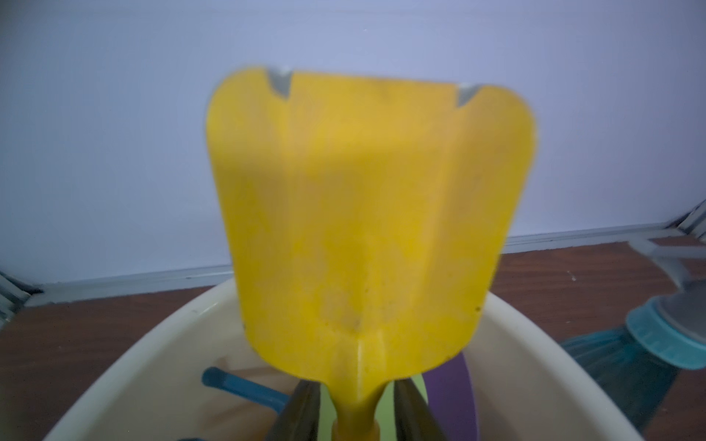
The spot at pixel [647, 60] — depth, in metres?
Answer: approximately 0.283 m
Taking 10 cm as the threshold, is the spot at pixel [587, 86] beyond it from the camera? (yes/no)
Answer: yes
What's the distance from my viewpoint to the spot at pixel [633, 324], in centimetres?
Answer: approximately 13.8 cm
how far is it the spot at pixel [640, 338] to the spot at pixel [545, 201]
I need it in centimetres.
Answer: approximately 31.6 cm
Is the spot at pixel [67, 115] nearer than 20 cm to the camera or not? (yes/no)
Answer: no
